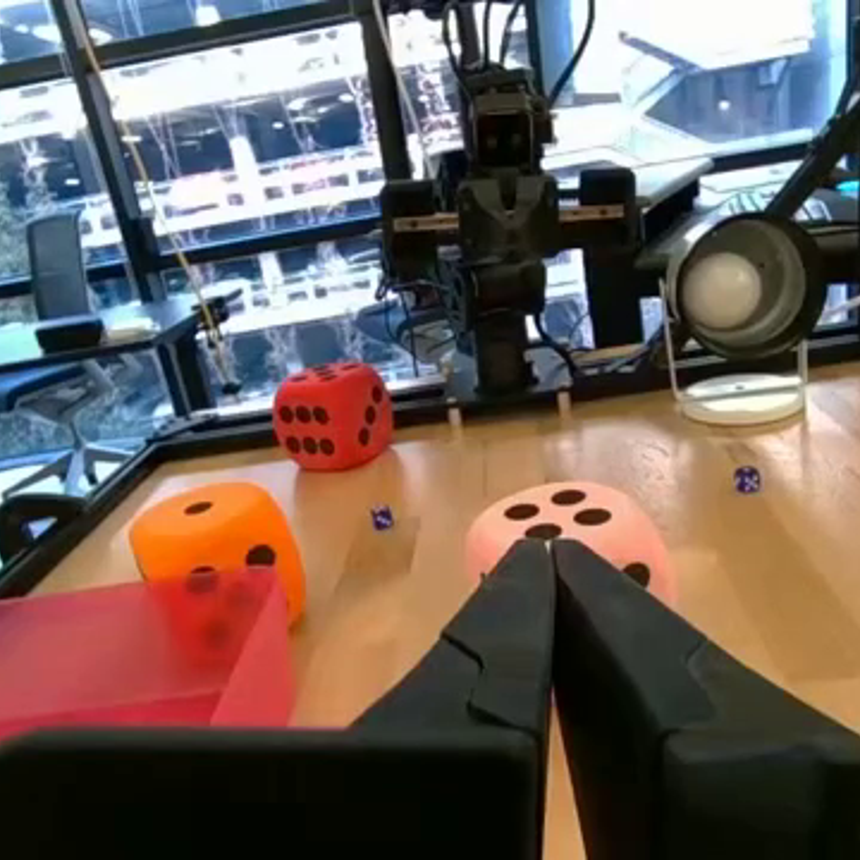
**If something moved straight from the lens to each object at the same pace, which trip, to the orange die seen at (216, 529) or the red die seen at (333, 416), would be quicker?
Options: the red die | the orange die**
the orange die

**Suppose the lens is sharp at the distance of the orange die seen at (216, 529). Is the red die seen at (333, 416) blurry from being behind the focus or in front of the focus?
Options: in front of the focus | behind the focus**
behind the focus

